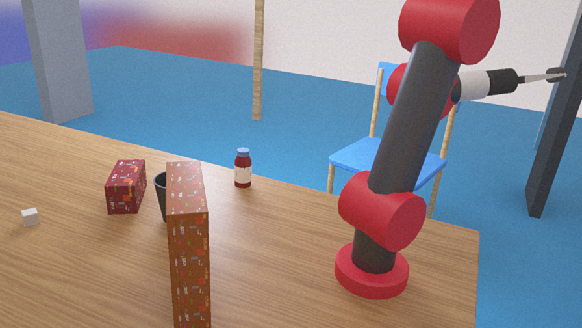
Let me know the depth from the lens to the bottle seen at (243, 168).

approximately 1046 mm

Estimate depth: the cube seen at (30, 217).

approximately 861 mm

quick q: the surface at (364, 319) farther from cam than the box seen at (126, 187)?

no

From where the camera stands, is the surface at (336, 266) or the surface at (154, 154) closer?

the surface at (336, 266)

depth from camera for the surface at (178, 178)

approximately 645 mm

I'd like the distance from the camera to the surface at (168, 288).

approximately 728 mm

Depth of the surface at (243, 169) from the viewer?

approximately 1048 mm

